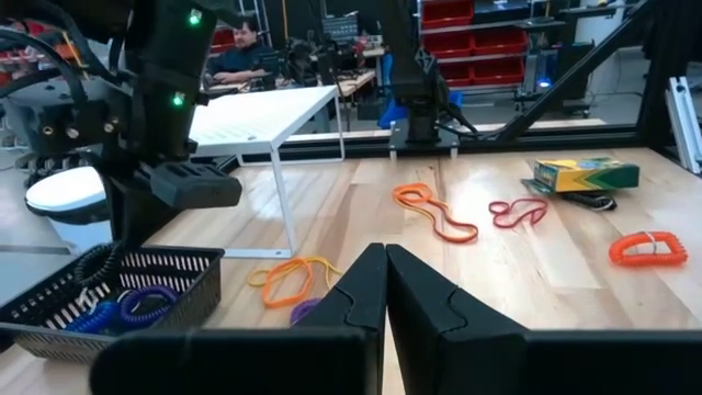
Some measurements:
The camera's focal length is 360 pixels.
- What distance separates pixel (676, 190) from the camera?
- Roughly 44.2 centimeters.
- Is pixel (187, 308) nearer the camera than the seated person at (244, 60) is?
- Yes.
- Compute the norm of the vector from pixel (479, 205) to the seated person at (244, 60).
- Roughly 255.8 centimeters.
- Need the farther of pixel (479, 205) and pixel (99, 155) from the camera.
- Pixel (479, 205).
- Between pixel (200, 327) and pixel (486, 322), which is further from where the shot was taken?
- Pixel (200, 327).
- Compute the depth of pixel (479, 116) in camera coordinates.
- Roughly 316.3 centimeters.
